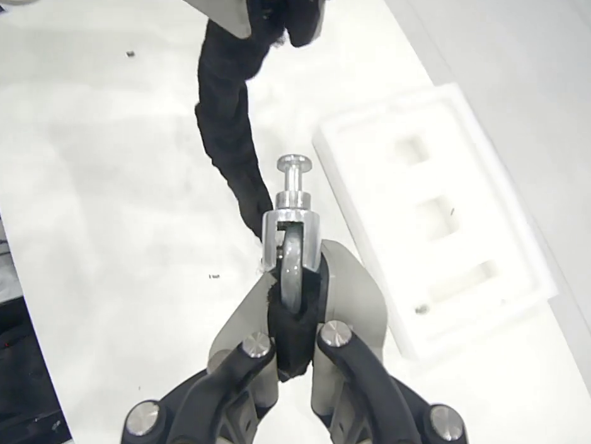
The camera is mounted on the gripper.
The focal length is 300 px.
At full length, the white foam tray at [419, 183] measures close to 0.316 meters.
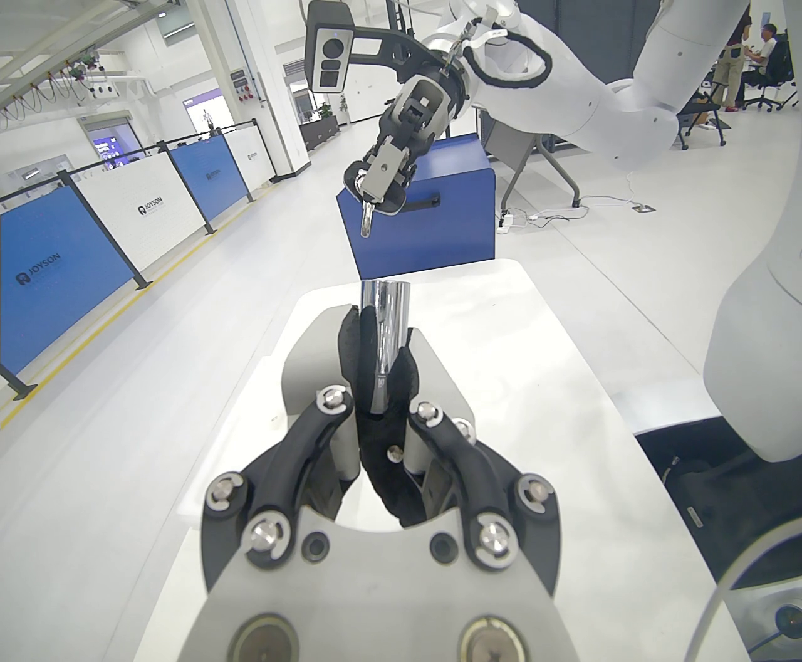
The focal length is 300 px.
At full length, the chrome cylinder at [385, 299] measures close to 0.051 meters.
